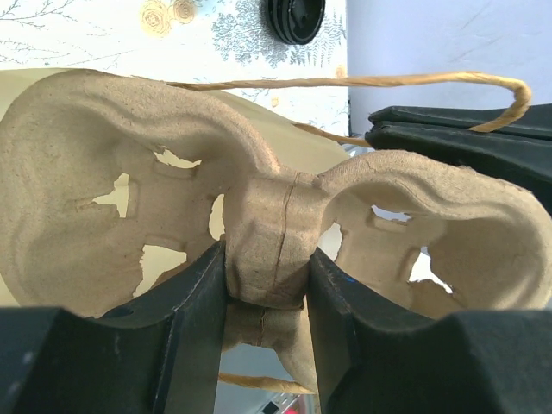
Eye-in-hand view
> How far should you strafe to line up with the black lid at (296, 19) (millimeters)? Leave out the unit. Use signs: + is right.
37
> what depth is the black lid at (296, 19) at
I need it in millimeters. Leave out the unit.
476
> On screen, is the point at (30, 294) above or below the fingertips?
below
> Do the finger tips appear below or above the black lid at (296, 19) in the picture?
below
